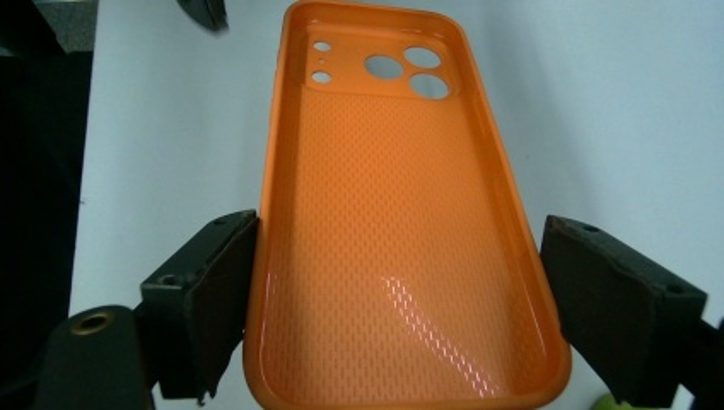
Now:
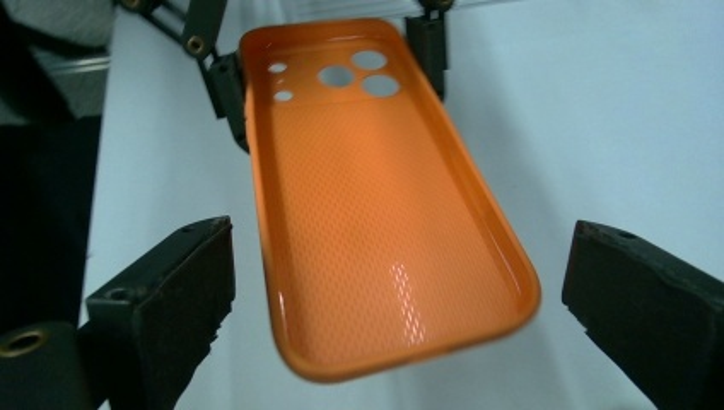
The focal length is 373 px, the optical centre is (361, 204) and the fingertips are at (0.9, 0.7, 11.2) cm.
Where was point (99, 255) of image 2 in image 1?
[92, 203]
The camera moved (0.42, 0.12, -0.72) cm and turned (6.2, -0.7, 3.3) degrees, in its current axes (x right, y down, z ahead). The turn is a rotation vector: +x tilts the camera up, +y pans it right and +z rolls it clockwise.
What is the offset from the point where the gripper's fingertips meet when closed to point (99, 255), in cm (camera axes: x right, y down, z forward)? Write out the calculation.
Same point in image 1: (92, 203)
Lens distortion: small
Without the rotation = (92, 203) rotated by (-6.2, 0.7, -3.3) degrees = (98, 259)
Parallax in y = 259 − 255 = 4 px, too small to triangulate
Estimated depth ≈ 21.2 cm
Right of the camera ≈ -15.1 cm
Down from the camera ≈ 2.9 cm
Offset = (right, down, depth) − fingertips = (-15.1, 2.9, 21.2) − (0.9, 0.7, 11.2) = (-16.0, 2.2, 10.0) cm
Between the fingers? no
